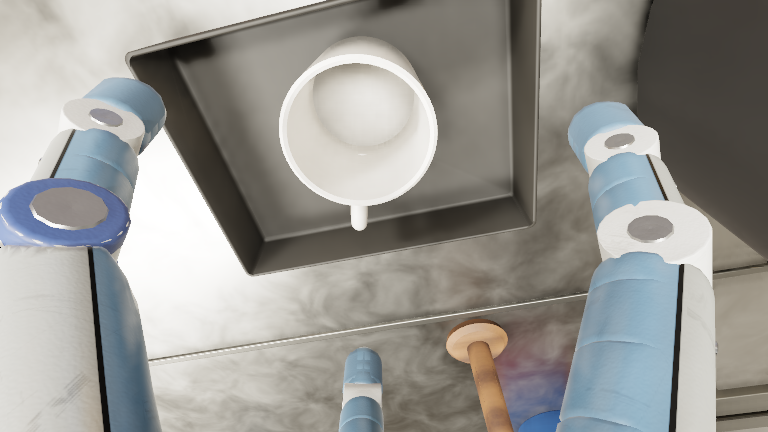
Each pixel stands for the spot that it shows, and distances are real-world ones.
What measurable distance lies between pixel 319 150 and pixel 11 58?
23.0 cm

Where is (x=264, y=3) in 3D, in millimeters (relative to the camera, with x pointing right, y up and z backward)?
(-79, 141, -239)

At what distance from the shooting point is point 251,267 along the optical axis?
0.31 m

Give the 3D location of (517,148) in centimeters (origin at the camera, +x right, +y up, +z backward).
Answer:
(10.5, 5.3, -28.2)

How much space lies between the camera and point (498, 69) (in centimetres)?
26.1

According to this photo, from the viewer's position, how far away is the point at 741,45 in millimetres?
175

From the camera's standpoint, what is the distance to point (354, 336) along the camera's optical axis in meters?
0.43

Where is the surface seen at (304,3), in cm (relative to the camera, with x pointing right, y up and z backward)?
(-5.3, 14.1, -23.9)

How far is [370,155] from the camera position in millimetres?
269

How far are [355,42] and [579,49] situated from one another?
163mm

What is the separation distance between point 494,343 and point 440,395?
139mm

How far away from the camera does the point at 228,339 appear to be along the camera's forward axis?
1.395ft

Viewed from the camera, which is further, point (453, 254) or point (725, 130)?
point (453, 254)

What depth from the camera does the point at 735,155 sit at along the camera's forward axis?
0.19 m

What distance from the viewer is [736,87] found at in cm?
18.0

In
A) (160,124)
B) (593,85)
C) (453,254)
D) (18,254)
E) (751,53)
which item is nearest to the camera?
(18,254)

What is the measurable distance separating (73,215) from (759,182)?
27.1 centimetres

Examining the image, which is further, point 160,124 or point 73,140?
point 160,124

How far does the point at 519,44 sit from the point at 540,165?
0.357 feet

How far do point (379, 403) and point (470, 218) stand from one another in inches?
7.35

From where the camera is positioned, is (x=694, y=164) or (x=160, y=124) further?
(x=694, y=164)

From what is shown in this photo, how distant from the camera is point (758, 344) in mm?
446

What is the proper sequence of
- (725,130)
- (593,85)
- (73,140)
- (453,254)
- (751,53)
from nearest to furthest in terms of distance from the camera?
(73,140) < (751,53) < (725,130) < (593,85) < (453,254)
